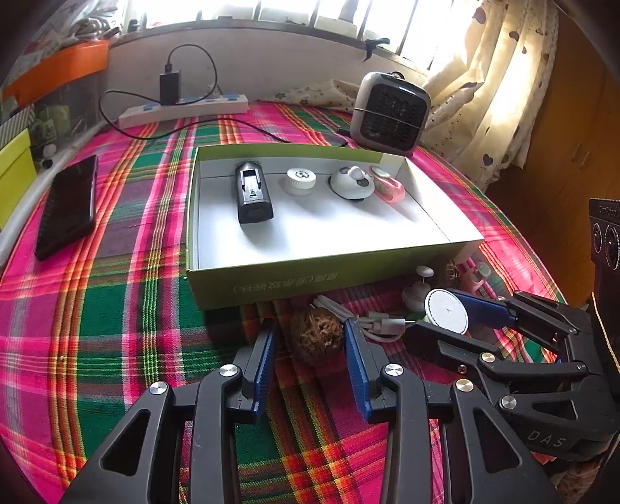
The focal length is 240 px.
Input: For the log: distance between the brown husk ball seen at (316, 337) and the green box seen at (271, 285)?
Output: Roughly 36 millimetres in a straight line.
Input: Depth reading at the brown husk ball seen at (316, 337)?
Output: About 107 millimetres from the camera.
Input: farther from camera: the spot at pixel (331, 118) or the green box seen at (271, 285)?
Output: The spot at pixel (331, 118), by depth.
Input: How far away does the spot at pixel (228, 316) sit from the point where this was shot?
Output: It's 128 millimetres away.
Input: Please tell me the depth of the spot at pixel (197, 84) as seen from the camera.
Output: About 394 millimetres from the camera.
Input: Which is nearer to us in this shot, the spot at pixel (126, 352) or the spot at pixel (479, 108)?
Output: The spot at pixel (126, 352) is nearer the lens.
